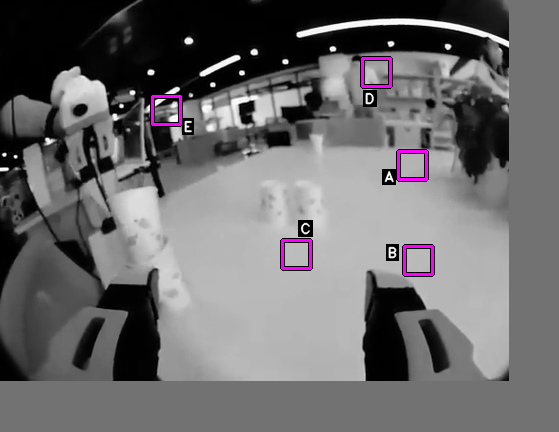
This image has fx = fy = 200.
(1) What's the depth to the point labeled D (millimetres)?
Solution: About 3440 mm
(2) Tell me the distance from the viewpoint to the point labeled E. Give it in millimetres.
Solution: About 5568 mm
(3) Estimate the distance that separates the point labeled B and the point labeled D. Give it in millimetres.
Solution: About 5157 mm
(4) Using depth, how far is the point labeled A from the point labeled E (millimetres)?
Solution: About 6592 mm
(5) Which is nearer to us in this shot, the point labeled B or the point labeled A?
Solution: The point labeled B
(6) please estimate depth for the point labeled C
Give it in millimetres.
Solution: About 304 mm
